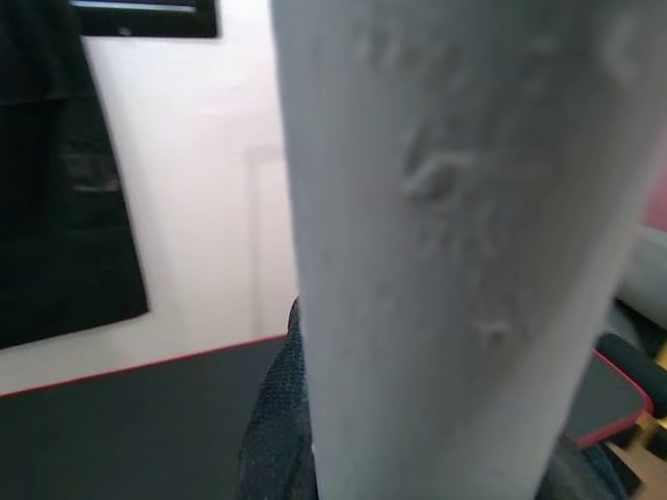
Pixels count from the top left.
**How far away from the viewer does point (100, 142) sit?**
667 millimeters

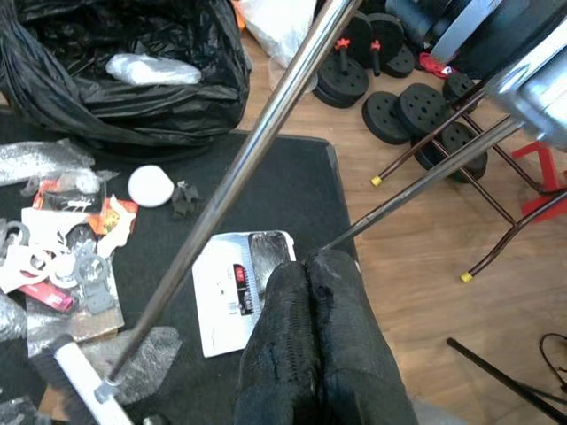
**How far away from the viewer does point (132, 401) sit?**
678 millimeters

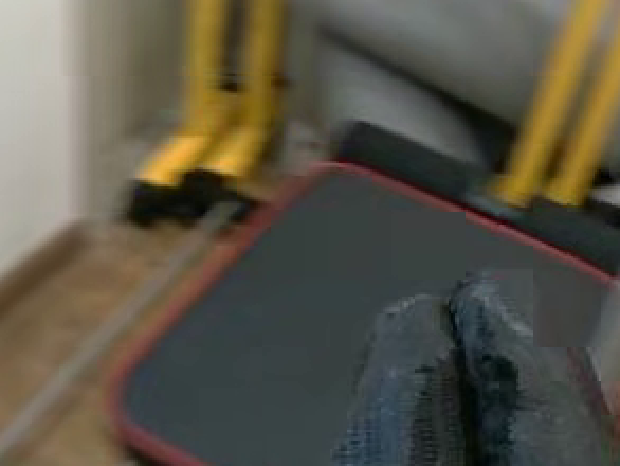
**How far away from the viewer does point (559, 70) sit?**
1129 millimeters

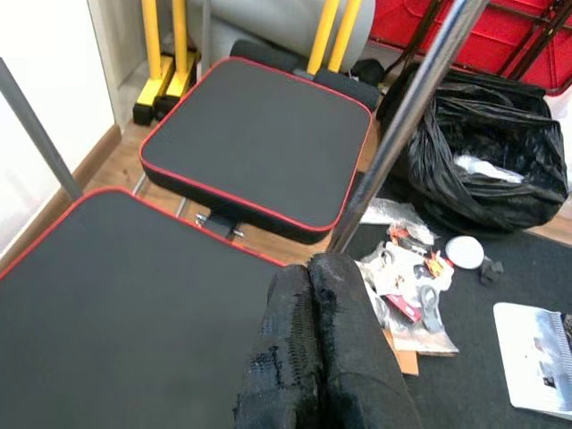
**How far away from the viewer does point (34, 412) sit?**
288 millimeters

